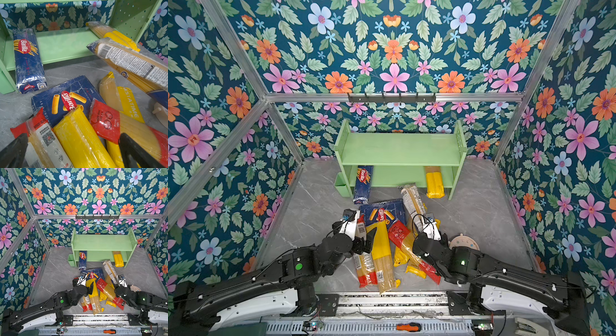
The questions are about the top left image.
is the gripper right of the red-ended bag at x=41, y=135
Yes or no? Yes.
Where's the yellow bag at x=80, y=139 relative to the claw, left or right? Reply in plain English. In this image, the yellow bag at x=80, y=139 sits on the gripper's right.
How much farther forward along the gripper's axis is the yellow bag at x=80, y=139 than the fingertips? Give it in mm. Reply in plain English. Ignoring sideways offset, the yellow bag at x=80, y=139 is ahead of the fingertips along the tool axis by 81 mm.
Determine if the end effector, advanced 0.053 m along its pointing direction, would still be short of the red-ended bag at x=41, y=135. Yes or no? Yes.
